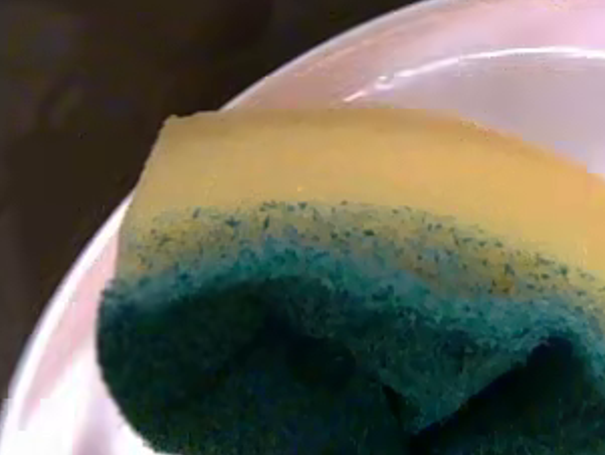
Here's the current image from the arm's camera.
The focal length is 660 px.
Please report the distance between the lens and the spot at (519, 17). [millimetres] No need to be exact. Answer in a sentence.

In this image, the depth of the spot at (519, 17) is roughly 110 mm.

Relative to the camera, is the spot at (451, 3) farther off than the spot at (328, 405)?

Yes

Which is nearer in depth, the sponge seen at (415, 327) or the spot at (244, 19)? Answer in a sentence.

Comparing the sponge seen at (415, 327) with the spot at (244, 19), the nearer to the camera is the sponge seen at (415, 327).

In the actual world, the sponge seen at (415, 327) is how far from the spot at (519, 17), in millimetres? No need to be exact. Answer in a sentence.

The straight-line distance between the sponge seen at (415, 327) and the spot at (519, 17) is 69 mm.

